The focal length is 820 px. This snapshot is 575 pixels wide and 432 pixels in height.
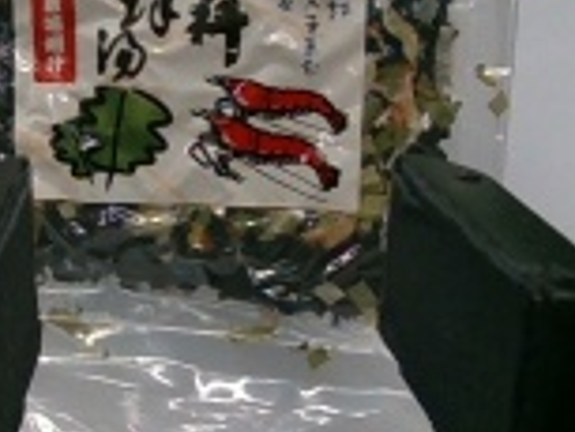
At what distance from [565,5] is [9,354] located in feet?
1.404

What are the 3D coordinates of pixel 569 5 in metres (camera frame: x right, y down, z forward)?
(0.145, -0.112, 0.455)

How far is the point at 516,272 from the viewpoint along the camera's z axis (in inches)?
3.20

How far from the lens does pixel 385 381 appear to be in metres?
0.258

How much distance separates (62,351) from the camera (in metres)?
0.260

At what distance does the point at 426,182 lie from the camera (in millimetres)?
101

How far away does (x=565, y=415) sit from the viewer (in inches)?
3.20

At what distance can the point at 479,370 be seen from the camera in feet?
0.283

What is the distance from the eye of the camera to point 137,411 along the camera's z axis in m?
0.250

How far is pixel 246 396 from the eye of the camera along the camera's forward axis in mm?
256

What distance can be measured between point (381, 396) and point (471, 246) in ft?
0.579

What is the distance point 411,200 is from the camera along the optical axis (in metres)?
0.102

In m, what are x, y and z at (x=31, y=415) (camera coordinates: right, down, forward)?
(-0.078, 0.061, 0.246)

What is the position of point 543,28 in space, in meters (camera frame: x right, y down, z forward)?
(0.127, -0.096, 0.436)
